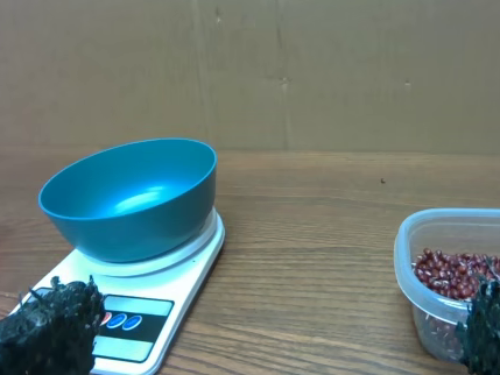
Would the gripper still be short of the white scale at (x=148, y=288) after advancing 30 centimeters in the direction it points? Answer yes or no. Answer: no
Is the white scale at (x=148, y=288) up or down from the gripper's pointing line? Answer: down
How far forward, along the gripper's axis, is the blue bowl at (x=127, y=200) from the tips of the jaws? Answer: 30.4 centimeters
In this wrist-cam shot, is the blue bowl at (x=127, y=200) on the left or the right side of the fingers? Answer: left
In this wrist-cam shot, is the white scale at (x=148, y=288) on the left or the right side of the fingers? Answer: left
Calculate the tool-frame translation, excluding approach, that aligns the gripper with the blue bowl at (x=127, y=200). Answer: left by 18.8 centimeters / down by 14.8 centimeters
